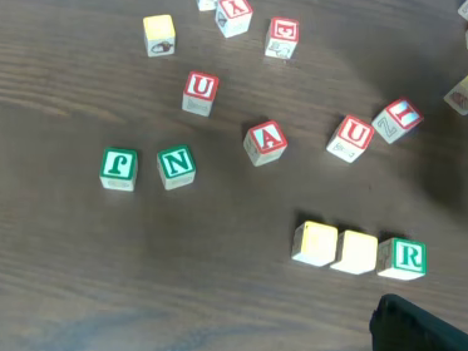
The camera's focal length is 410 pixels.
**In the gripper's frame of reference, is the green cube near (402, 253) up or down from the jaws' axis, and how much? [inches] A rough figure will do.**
6 in down

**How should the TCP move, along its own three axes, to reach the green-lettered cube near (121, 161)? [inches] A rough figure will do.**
2 in to the left, then 3 in down, then 11 in forward

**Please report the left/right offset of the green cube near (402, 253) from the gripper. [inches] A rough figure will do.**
8 in to the right

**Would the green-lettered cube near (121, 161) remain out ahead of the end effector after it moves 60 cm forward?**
No

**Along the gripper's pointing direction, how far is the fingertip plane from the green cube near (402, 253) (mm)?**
Around 219 mm

